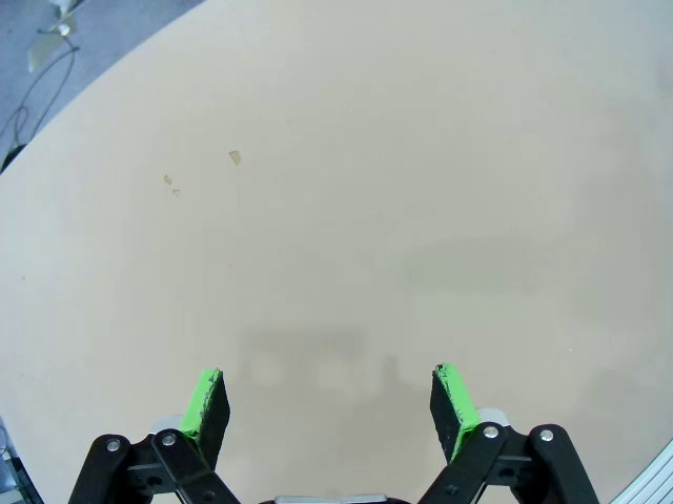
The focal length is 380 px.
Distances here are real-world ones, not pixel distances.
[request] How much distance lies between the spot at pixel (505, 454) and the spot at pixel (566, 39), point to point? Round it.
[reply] 15 inches.
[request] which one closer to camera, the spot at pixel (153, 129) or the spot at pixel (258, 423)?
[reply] The spot at pixel (258, 423).
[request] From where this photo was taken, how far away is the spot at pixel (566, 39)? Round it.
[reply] 11 inches.
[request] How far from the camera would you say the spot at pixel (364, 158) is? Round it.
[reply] 12 inches.
